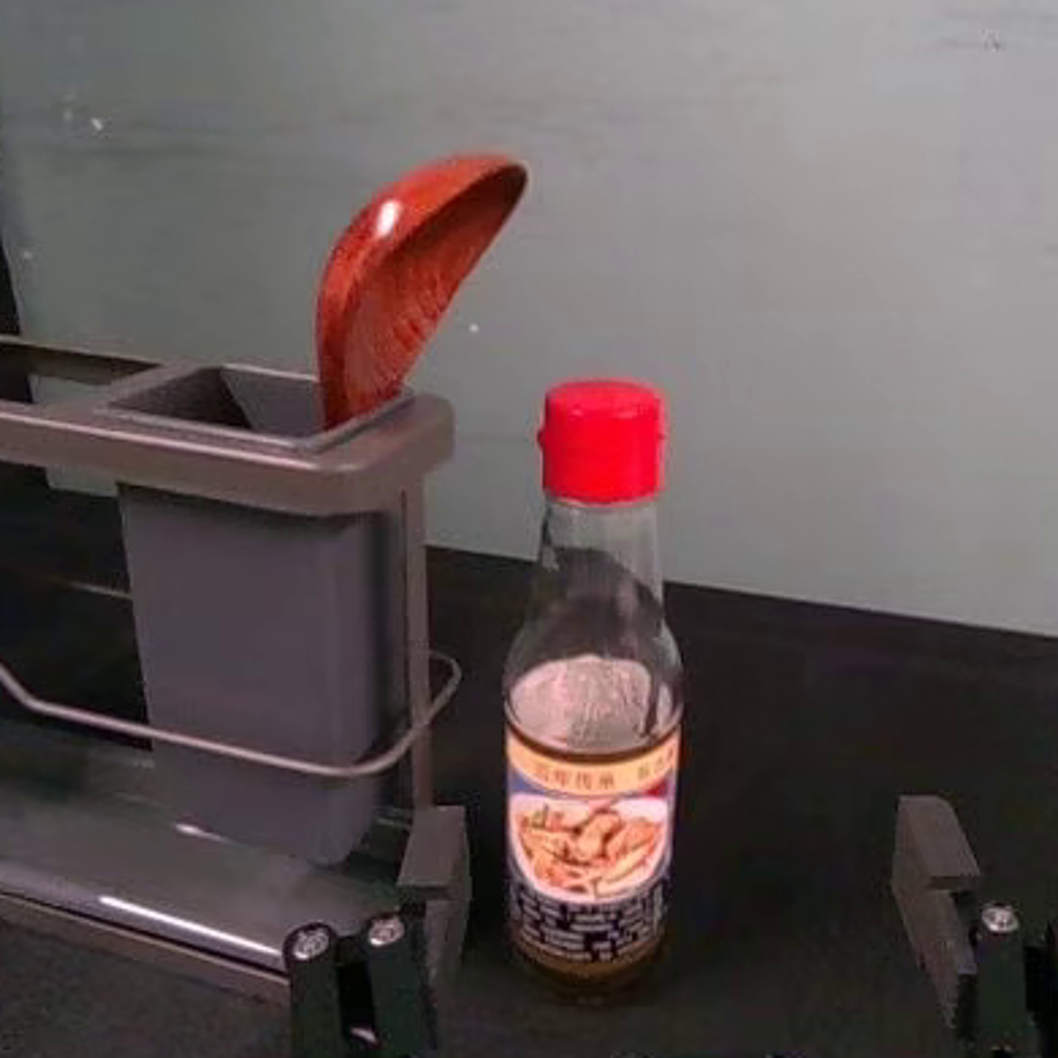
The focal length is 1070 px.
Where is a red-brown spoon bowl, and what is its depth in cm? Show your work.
Pixel: (421, 237)
Edge pixels: (323, 387), (469, 156)
Apparent size = √((469 − 323)² + (387 − 156)²) = 273 px
Physical size ≈ 6.1 cm
Depth = focal length × physical size / apparent size = 1070 × 6.1 / 273 = 23.9 cm
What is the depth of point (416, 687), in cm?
28.8
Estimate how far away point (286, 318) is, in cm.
87.8
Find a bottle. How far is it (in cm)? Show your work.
Pixel: (595, 671)
Edge pixels: (505, 686), (679, 686)
Apparent size = 679 − 505 = 174 px
Physical size ≈ 4.3 cm
Depth = focal length × physical size / apparent size = 1070 × 4.3 / 174 = 26.4 cm
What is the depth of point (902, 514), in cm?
81.5
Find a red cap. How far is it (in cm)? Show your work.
Pixel: (600, 435)
Edge pixels: (602, 381), (602, 503)
Apparent size = 503 − 381 = 122 px
Physical size ≈ 2.8 cm
Depth = focal length × physical size / apparent size = 1070 × 2.8 / 122 = 24.6 cm
